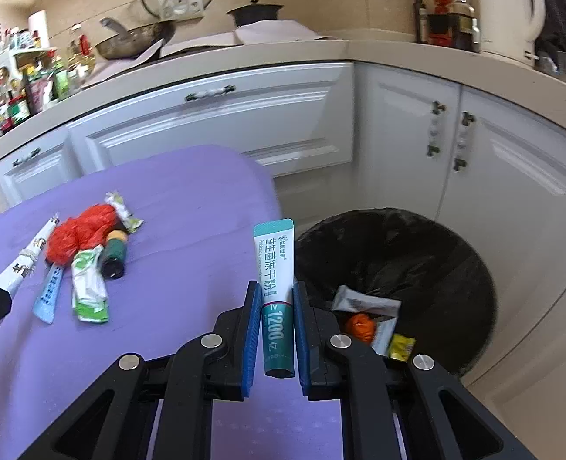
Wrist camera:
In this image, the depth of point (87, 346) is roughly 0.154 metres.
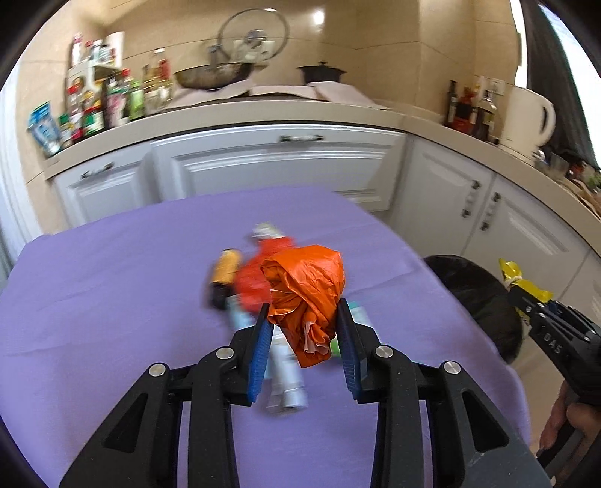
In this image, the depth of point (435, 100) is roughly 0.712 metres.
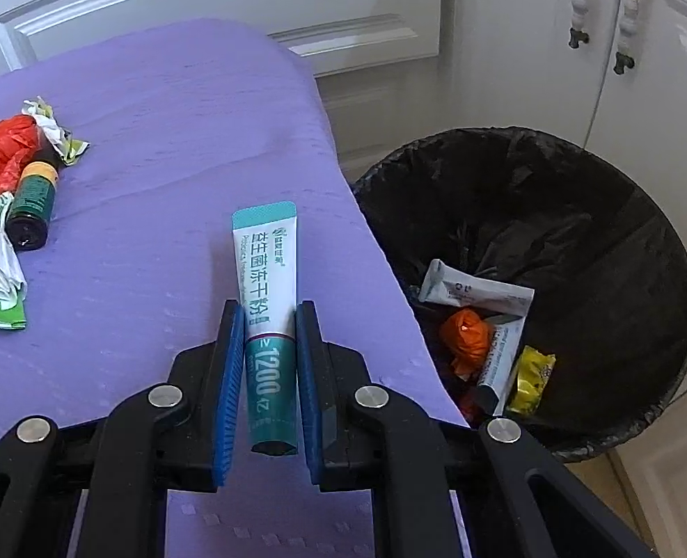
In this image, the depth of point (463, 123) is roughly 0.773 metres.
